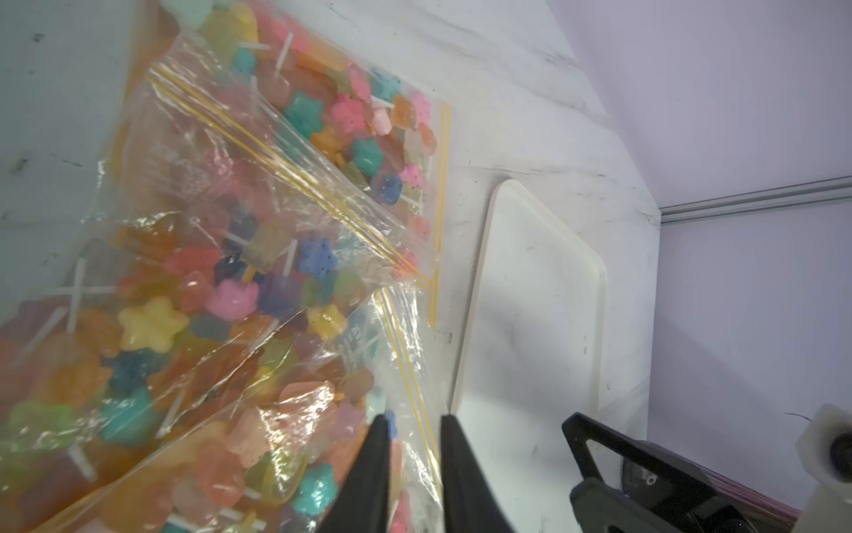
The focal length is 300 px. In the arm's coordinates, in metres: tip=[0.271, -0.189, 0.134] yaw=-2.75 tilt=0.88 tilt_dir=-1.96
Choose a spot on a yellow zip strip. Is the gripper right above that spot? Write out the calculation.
Yellow zip strip: pixel (294, 169)
Where the gripper would land: (310, 374)
Error right in the image: about -0.016 m
Error up in the image: about 0.106 m
Image right, in the arm's axes = (cos(yaw), sin(yaw)) = (cos(-2.75), sin(-2.75)) = (-0.924, -0.382)
Image up, in the arm's axes = (-sin(yaw), cos(yaw)) = (0.382, -0.924)
Move = error right * image right + error up * image up = -0.016 * (-0.924, -0.382) + 0.106 * (0.382, -0.924) = (0.055, -0.092) m
Target = tip + move = (0.271, -0.189) + (0.055, -0.092) = (0.326, -0.281) m
Distance to move = sqrt(0.055^2 + (-0.092)^2) = 0.107 m
Lined up (within 0.02 m)? 0.107 >= 0.02, so no
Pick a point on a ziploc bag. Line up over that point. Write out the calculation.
Ziploc bag: pixel (238, 247)
Where the gripper would land: (310, 374)
Error right in the image: about -0.039 m
Error up in the image: about 0.064 m
Image right, in the arm's axes = (cos(yaw), sin(yaw)) = (cos(-2.75), sin(-2.75)) = (-0.924, -0.382)
Image up, in the arm's axes = (-sin(yaw), cos(yaw)) = (0.382, -0.924)
Move = error right * image right + error up * image up = -0.039 * (-0.924, -0.382) + 0.064 * (0.382, -0.924) = (0.060, -0.044) m
Target = tip + move = (0.271, -0.189) + (0.060, -0.044) = (0.331, -0.233) m
Distance to move = sqrt(0.060^2 + (-0.044)^2) = 0.074 m
Lined up already (within 0.02 m)? 0.074 >= 0.02, so no
